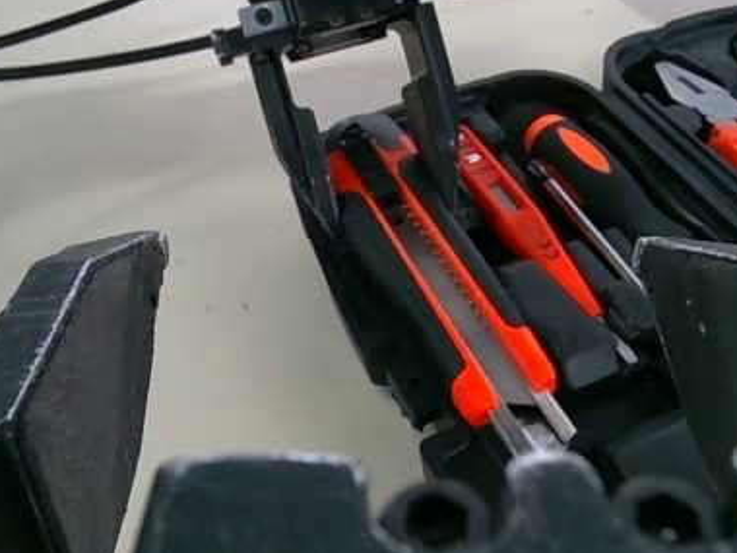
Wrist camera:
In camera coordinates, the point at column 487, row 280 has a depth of 24.3 cm.
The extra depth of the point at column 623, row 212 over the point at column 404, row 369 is 4.8 cm.
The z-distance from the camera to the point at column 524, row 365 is 22.1 cm.
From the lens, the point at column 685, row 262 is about 9.0 cm away.
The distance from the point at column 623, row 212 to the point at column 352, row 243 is 10.2 cm.
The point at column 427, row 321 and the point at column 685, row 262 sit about 14.4 cm from each other.
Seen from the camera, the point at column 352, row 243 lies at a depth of 25.8 cm.
